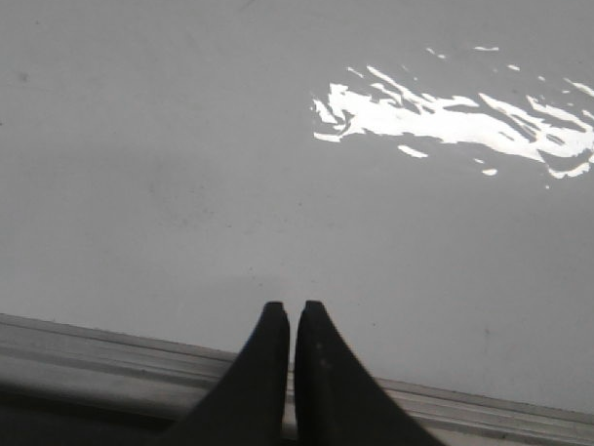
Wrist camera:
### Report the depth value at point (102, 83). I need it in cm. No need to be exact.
17 cm

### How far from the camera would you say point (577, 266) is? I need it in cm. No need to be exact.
16 cm

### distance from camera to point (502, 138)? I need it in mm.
170 mm

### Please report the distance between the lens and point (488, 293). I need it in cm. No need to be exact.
16 cm

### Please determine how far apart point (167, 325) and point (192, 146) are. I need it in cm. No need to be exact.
6 cm

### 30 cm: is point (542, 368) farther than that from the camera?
No

